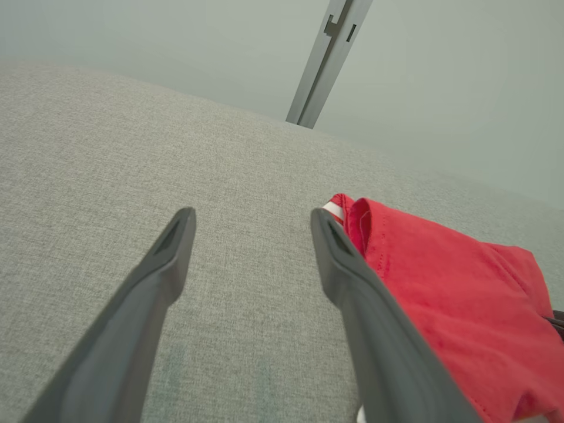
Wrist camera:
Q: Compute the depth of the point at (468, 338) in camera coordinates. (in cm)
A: 19.3 cm.
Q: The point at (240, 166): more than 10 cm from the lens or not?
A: Yes.
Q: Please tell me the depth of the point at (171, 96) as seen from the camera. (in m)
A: 0.363 m.
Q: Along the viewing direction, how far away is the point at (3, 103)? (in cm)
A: 23.6 cm.
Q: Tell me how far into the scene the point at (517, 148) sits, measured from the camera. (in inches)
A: 34.3 in.
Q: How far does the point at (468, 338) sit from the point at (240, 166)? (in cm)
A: 22.0 cm.
